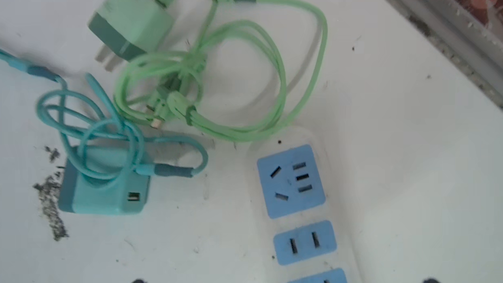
Please tell me how long the blue-socket strip is.
(A) 5.0 cm (B) 3.5 cm

B

What's the camera's distance to the blue-socket strip?
(A) 28.3 cm (B) 15.5 cm

B

